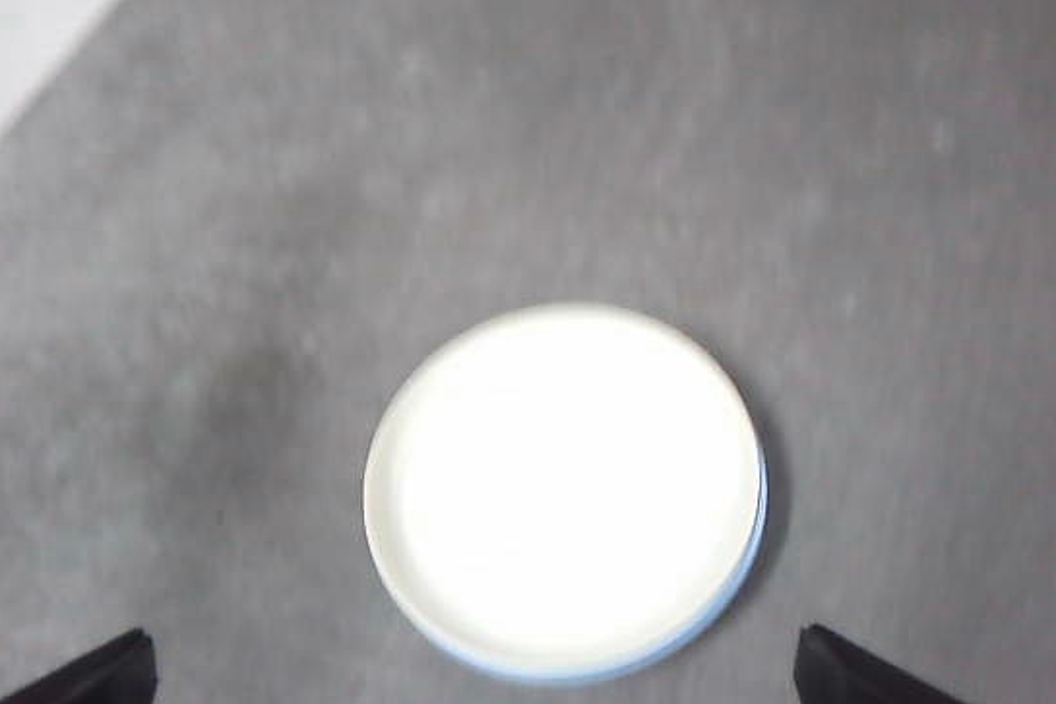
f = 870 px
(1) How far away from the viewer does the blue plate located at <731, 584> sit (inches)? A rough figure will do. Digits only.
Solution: 16
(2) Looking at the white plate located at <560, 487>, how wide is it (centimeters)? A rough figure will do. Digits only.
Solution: 21
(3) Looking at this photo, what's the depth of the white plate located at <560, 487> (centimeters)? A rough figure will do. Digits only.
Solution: 47
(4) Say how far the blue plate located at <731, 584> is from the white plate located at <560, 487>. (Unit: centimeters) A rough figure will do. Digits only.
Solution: 11
